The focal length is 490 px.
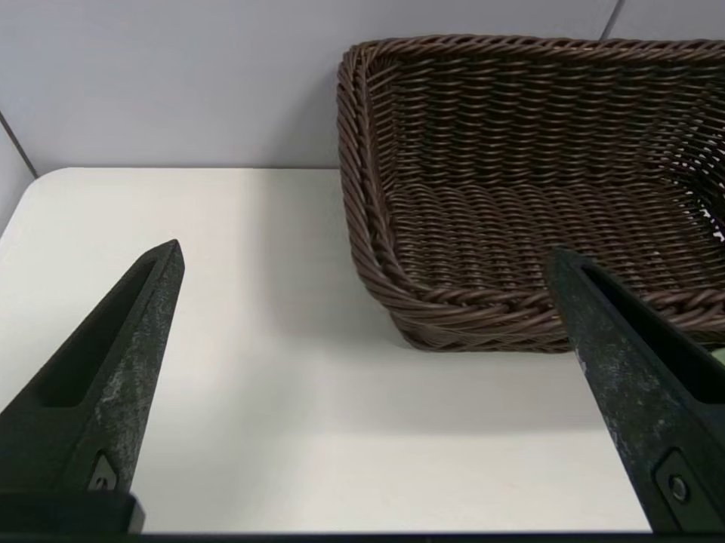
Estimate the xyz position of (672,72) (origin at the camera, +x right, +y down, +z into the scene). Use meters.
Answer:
(0.193, -0.125, 0.319)

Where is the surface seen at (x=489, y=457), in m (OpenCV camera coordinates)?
(0.066, 0.097, 0.258)

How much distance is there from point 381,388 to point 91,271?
0.665 ft

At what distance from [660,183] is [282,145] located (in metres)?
0.28

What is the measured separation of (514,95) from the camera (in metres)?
0.32

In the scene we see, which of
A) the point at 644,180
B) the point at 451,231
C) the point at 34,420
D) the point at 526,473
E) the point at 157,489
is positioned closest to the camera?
the point at 34,420

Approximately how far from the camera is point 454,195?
1.172 feet

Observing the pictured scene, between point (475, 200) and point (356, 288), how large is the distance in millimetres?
111

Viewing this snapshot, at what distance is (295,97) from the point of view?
0.34 meters

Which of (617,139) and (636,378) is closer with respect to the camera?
(636,378)

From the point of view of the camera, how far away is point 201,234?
1.095 ft

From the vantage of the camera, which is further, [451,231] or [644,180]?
[644,180]

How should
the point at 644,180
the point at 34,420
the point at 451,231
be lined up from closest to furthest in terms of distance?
the point at 34,420, the point at 451,231, the point at 644,180

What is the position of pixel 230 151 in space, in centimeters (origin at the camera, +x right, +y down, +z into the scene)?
(-10.1, -9.2, 36.5)

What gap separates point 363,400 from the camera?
27.0 cm

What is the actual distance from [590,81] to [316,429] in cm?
27.2

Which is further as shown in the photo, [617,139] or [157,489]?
[617,139]

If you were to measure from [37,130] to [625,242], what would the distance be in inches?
16.70

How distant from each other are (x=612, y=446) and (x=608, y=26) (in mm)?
248

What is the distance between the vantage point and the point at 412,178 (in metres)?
0.36

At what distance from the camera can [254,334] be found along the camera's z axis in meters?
0.29

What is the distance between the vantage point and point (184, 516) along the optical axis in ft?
0.74

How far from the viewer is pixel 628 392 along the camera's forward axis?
9.0 centimetres
